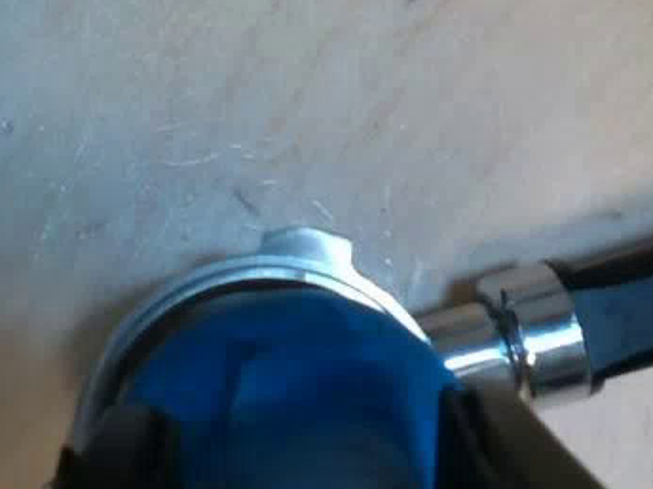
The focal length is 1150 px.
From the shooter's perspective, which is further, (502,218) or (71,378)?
(502,218)

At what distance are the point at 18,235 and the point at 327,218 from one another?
2.26 inches

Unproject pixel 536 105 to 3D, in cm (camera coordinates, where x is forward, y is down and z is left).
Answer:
(23.1, -2.8, -4.1)

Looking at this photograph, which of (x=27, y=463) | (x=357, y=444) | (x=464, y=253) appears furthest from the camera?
(x=464, y=253)

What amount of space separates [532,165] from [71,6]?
0.094 m

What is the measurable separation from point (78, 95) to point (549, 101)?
92 millimetres

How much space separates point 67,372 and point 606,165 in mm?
113

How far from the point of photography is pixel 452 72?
0.746 ft

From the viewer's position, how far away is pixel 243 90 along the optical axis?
0.712 feet

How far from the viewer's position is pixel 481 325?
202 mm

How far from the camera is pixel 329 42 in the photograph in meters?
0.222

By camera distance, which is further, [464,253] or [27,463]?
[464,253]

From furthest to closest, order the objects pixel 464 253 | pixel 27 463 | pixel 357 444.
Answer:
pixel 464 253
pixel 27 463
pixel 357 444

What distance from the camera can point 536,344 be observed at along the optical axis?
20.1 centimetres

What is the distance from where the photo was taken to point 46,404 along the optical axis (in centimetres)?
20.2

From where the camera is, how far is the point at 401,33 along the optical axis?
226mm

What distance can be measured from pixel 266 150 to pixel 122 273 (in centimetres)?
3.6

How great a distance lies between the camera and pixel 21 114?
0.678 ft

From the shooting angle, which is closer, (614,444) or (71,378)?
(71,378)

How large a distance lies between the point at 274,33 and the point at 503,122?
0.049 metres

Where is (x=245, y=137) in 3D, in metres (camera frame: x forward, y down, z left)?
(0.216, -0.020, 0.015)

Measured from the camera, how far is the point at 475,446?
0.342 ft

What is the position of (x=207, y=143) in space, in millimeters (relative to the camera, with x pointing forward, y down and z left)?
(214, -19, 22)
